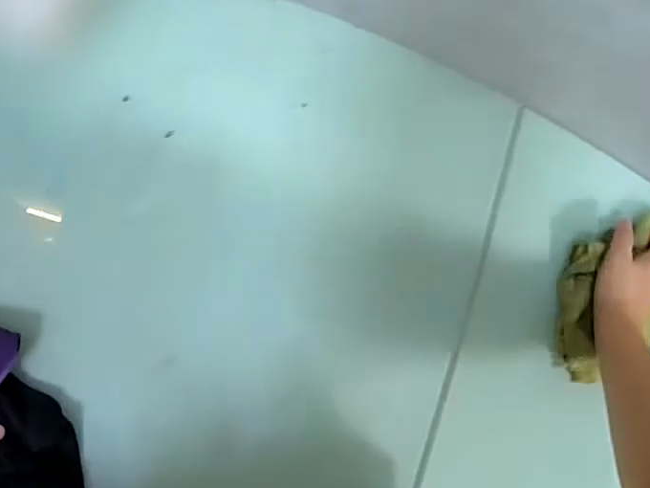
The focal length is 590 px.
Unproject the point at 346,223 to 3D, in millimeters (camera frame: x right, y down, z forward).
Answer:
(17, -17, 484)

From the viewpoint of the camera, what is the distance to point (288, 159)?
0.481 meters

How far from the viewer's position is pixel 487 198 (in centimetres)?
51.6

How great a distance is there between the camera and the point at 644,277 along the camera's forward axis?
19.10 inches

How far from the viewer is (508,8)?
1.353 feet

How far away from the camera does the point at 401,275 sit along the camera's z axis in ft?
1.599

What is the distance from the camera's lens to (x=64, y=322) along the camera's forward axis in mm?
421

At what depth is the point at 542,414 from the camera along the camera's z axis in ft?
1.630

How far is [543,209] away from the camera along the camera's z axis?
0.535 meters

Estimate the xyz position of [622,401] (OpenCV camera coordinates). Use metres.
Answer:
(0.224, 0.113, 0.392)

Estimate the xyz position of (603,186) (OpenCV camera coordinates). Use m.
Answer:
(0.282, -0.068, 0.557)

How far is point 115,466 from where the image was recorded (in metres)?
0.413
